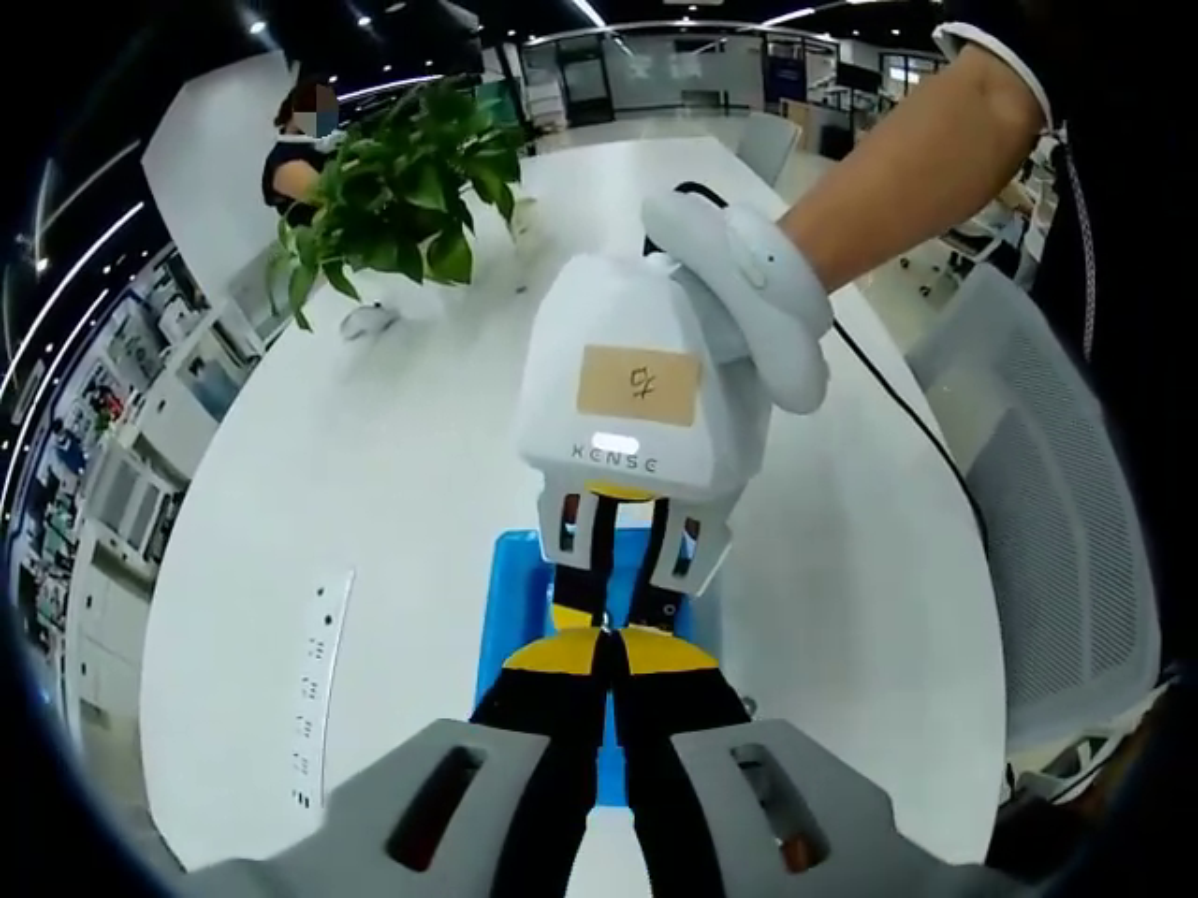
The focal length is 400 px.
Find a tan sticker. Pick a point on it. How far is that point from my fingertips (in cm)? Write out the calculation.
Where the fingertips would meet: pixel (618, 635), depth ≈ 11.6 cm
Tan sticker: pixel (646, 384), depth ≈ 8.4 cm
Forward = object depth − fingertip depth = 8.4 − 11.6 = -3.2 cm
Right of the fingertips ≈ 0.5 cm
Down from the fingertips ≈ -7.3 cm
Straight-line distance = √(forward² + right² + down²) = √((-3.2)² + 0.5² + (-7.3)²) = 8.0 cm
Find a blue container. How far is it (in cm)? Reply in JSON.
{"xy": [517, 622], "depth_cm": 24.7}
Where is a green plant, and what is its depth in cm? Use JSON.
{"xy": [394, 214], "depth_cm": 35.5}
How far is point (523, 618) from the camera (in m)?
0.255
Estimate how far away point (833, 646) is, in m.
0.215
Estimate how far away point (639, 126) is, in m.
3.954
